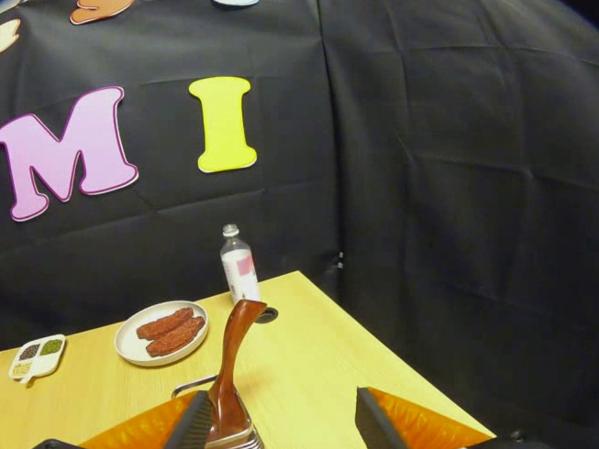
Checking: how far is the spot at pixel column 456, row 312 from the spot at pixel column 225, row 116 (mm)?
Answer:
899 mm
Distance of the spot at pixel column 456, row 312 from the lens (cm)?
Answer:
73.2 cm
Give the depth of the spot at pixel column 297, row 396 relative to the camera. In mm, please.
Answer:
338 mm
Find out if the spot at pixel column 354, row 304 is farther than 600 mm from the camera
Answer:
Yes
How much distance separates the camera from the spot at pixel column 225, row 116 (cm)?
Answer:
75.0 cm
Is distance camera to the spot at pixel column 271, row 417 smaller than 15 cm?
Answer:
No
